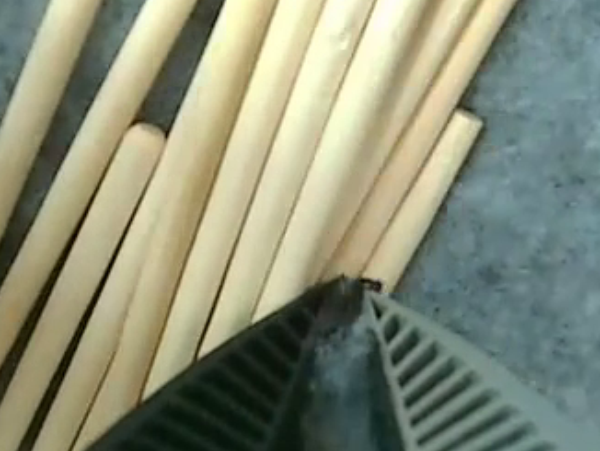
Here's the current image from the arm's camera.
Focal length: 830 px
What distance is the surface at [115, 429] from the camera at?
10.0 centimeters
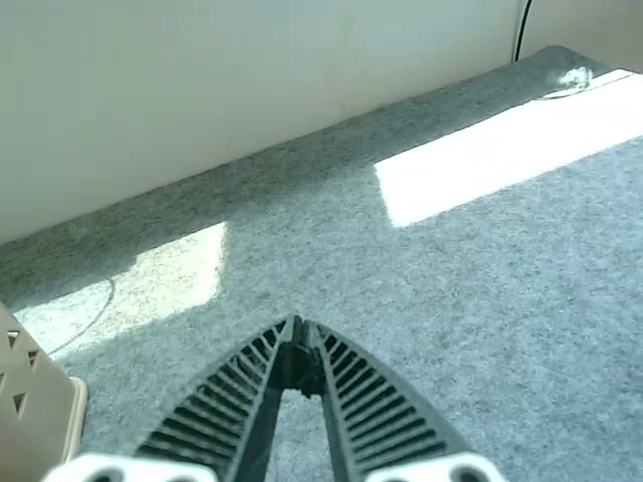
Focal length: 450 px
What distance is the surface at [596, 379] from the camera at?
21.3 centimeters
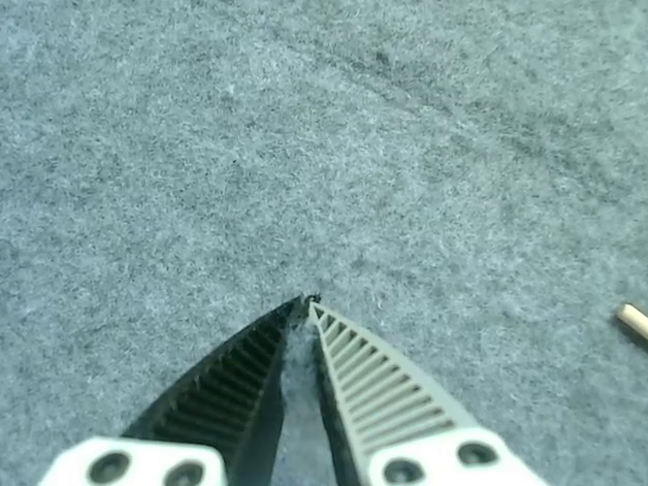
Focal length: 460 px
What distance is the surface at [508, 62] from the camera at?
17.5 centimeters
